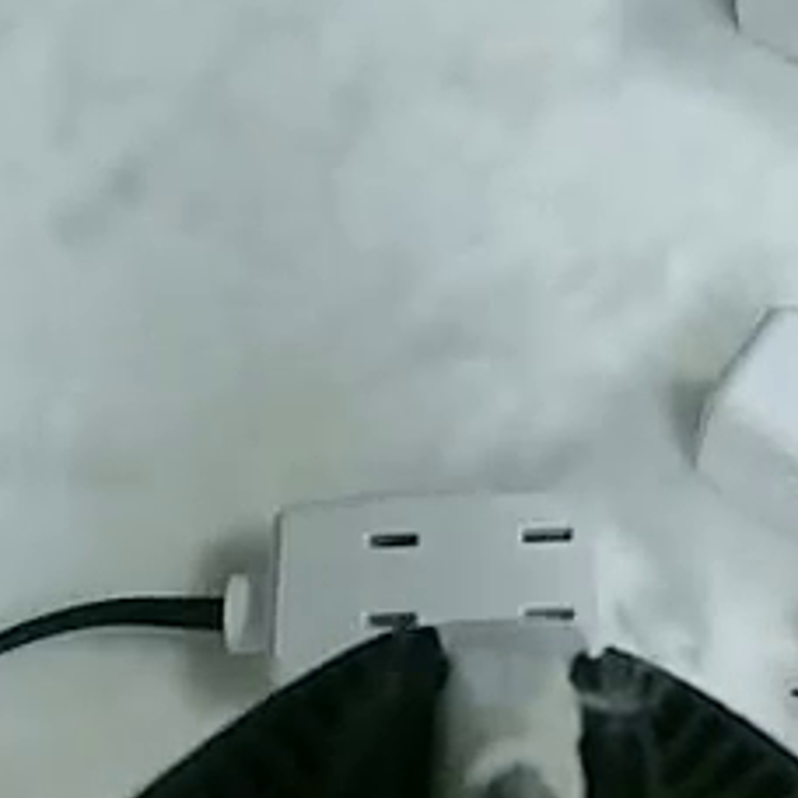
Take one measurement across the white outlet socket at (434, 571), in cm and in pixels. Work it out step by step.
Real span ≈ 5.5 cm
Endpoints: (226, 602), (590, 548)
Apparent span = √((590 - 226)² + (602 - 548)²) = 368 px
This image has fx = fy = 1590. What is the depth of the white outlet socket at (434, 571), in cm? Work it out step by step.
Depth = focal length × real span / apparent span = 1590 × 5.5 / 368 = 23.8 cm
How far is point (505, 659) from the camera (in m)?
0.132
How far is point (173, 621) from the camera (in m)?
0.233
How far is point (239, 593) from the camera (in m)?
0.233
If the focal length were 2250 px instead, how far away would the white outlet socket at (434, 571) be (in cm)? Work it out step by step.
Depth = focal length × real span / apparent span = 2250 × 5.5 / 368 = 33.6 cm
